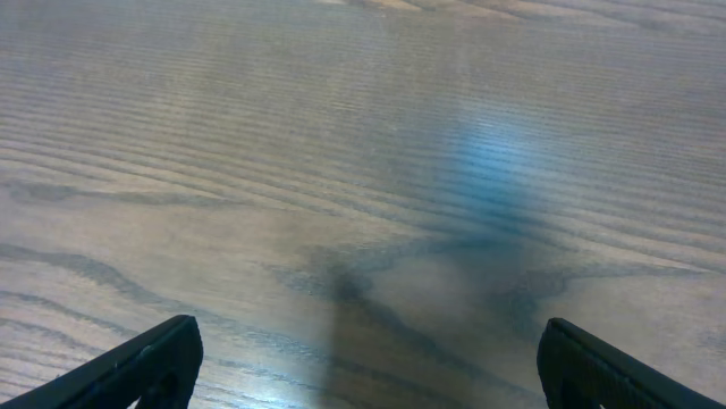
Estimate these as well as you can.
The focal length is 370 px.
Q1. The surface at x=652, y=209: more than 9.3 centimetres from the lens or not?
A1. yes

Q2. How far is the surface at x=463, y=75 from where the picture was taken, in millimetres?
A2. About 255 millimetres.

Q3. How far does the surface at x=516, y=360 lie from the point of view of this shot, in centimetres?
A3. Looks like 18.0 centimetres.

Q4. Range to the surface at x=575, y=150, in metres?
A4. 0.226 metres.

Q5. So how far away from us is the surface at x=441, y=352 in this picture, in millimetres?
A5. About 183 millimetres.

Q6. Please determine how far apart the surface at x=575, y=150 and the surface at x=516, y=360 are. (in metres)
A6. Close to 0.132 metres.

